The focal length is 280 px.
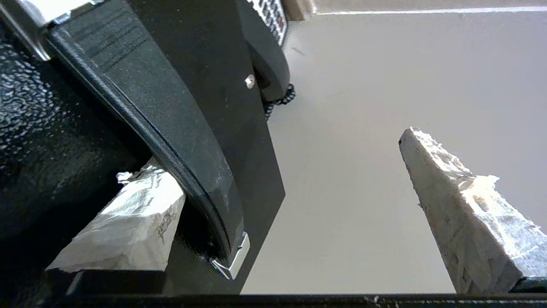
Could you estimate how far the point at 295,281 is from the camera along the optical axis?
1.224 ft

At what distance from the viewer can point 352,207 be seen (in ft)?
1.213

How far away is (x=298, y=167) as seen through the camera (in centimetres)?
41.0

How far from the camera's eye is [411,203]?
13.71 inches

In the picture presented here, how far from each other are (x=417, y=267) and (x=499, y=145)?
18.1 cm

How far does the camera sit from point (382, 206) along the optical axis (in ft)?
1.173

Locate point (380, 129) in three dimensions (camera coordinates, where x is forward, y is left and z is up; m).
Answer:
(0.386, -0.149, 0.035)

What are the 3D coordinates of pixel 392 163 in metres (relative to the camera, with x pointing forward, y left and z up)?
(0.367, -0.158, -0.012)

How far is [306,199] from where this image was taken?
0.394m

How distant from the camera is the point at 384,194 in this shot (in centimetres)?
36.0

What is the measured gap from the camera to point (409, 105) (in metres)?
0.390

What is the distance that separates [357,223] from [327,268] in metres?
0.072

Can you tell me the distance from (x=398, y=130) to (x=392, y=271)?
0.184m

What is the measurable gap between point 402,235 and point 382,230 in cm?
2.4

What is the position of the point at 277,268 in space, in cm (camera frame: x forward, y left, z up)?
(38.4, -0.4, -15.9)

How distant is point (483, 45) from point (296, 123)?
28.5 cm

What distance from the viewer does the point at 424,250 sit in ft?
1.084

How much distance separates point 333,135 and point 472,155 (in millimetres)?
175
